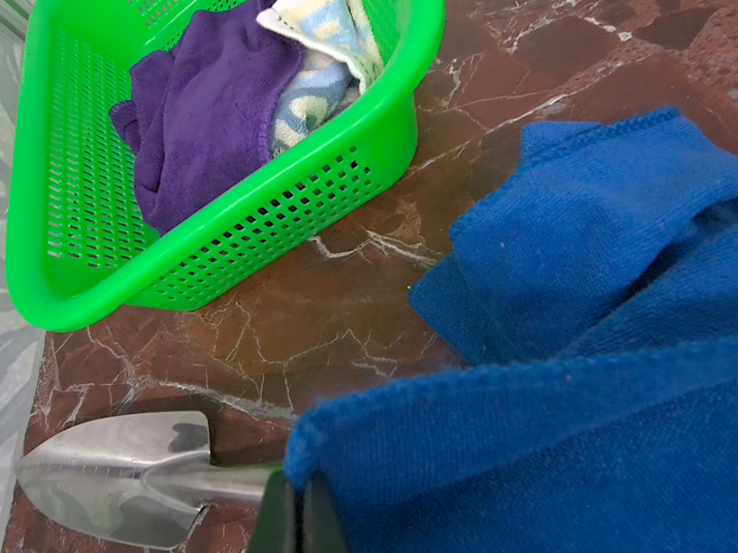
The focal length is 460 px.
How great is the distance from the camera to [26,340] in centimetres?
41.0

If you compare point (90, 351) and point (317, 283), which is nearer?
point (317, 283)

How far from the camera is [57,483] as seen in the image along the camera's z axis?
0.886 ft

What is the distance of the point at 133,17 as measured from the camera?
1.347 ft

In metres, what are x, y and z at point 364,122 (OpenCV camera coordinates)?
(-0.003, -0.056, 0.176)

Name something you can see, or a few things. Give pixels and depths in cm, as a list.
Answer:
- cream printed towel (325, 10): 26.8 cm
- metal trowel (119, 490): 26.0 cm
- purple towel (211, 116): 23.3 cm

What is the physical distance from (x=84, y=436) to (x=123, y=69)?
0.321 meters

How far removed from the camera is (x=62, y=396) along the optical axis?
322 mm

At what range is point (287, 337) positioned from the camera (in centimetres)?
26.9

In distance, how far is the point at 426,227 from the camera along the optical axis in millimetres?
261

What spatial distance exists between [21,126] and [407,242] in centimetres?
27.4

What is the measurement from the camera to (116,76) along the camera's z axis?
1.298 ft

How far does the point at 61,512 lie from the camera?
0.258 metres

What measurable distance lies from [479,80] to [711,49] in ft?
0.348

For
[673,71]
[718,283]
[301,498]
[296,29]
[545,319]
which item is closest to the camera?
[301,498]

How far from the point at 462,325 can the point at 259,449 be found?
12.9 cm

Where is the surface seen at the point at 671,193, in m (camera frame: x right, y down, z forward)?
(0.097, -0.026, 0.164)

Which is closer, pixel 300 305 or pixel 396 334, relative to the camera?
pixel 396 334
